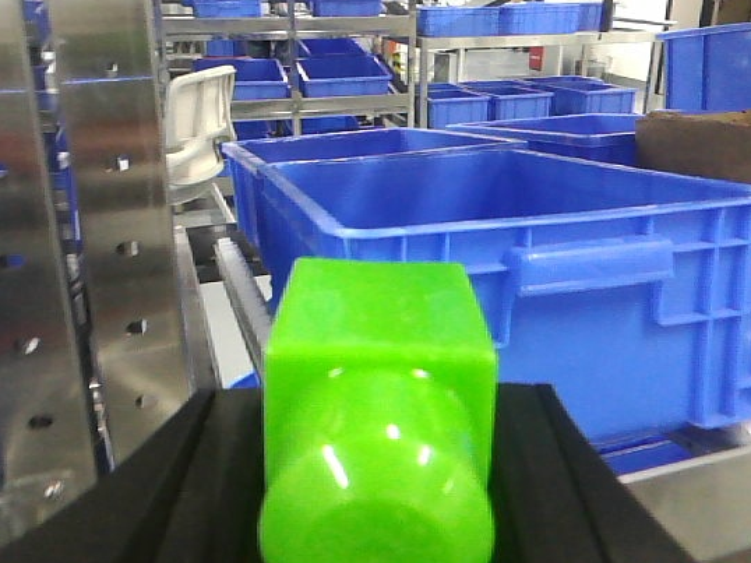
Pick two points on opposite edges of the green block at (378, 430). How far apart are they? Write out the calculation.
Physical size ≈ 3.0 cm
Opposite edges: (263, 428), (493, 432)
Size in pixels = √((493 - 263)² + (432 - 428)²) = 230 px
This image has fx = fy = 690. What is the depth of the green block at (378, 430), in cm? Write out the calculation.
Distance = focal length · physical size / size in pixels = 690 · 3.0 / 230 = 9.0 cm
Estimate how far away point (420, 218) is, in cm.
82.4
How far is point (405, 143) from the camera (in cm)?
116.4
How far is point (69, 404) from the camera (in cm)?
37.0
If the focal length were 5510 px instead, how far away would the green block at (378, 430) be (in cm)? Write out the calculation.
Distance = focal length · physical size / size in pixels = 5510 · 3.0 / 230 = 71.9 cm
